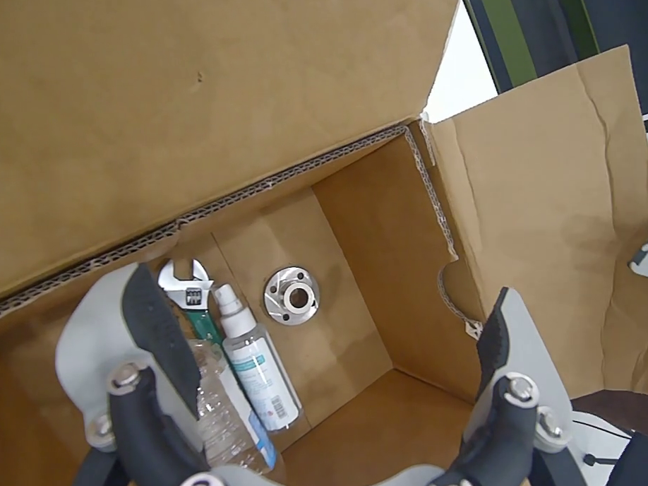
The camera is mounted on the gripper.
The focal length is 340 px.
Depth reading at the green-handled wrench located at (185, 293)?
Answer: about 27.4 cm
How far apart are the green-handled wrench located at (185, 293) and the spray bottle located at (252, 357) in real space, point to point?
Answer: about 7.7 cm
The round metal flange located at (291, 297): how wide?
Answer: about 5.5 cm
